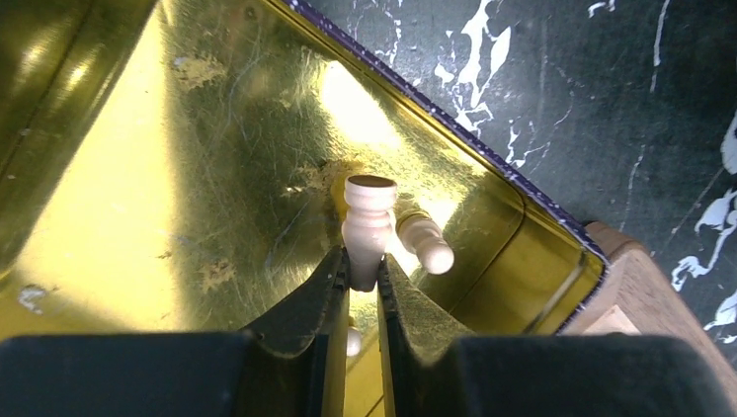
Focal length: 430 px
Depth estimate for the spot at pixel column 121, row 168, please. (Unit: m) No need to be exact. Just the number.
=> 0.14
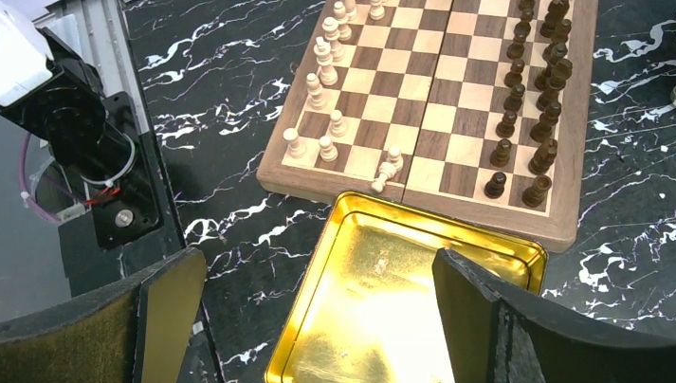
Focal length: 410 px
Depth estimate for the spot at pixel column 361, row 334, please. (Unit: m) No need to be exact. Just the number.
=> 0.34
